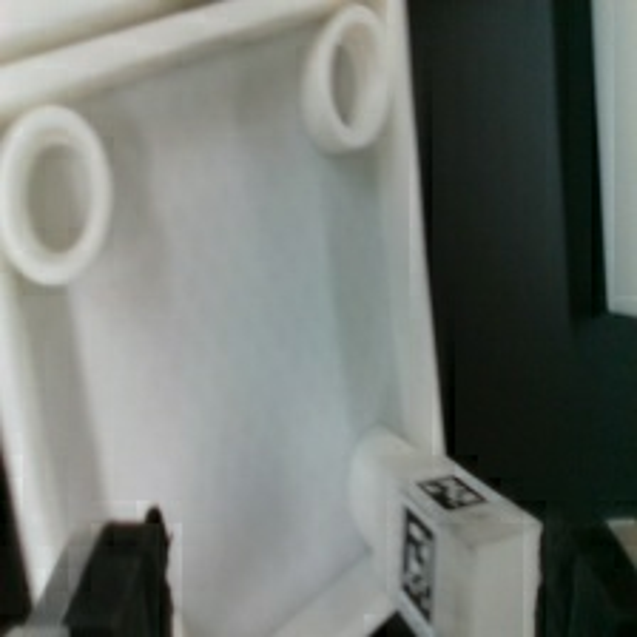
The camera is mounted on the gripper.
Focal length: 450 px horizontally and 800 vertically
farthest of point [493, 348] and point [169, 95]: point [493, 348]
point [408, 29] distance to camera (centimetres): 22.8
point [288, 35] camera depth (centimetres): 19.5
